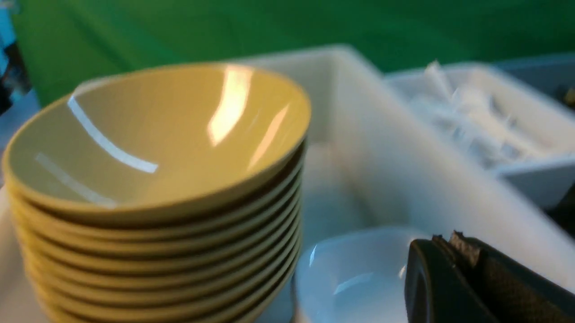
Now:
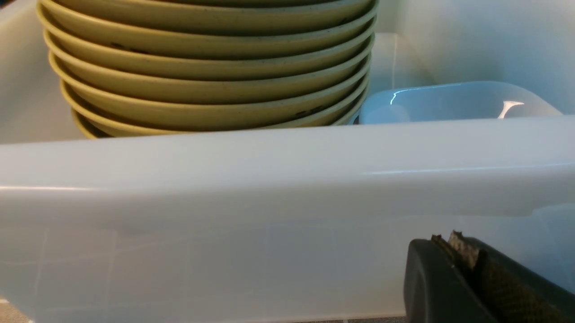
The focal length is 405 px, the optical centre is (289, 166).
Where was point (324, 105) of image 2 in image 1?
[264, 275]
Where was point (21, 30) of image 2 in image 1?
[2, 232]
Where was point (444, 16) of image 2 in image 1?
[361, 140]
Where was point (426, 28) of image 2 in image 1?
[349, 145]
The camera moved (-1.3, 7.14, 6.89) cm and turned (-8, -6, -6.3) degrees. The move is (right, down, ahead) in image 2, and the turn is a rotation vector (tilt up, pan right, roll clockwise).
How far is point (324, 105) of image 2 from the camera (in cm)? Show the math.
In image 1: (264, 275)
Lens distortion: small
Corrected for the turn = (264, 275) rotated by (8, 6, 6.3) degrees = (298, 215)
Disparity in y = 215 − 105 = 110 px
Pixels from centre = 215 − 166 = 49 px
Depth = (focal length × move down − pixels from centre × move ahead) ÷ disparity = (405 × 7.14 − 49 × 6.89) ÷ 110 = (2891.7 − 337.61) ÷ 110 = 2554.09 ÷ 110 = 23.2 cm
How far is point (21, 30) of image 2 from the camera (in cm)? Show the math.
In image 1: (2, 232)
Lens distortion: small
Corrected for the turn = (2, 232) rotated by (8, 6, 6.3) degrees = (61, 145)
Disparity in y = 145 − 30 = 115 px
Pixels from centre = 145 − 166 = -21 px
Depth = (focal length × move down − pixels from centre × move ahead) ÷ disparity = (405 × 7.14 − (-21) × 6.89) ÷ 115 = (2891.7 − (-144.69)) ÷ 115 = 3036.39 ÷ 115 = 26.4 cm
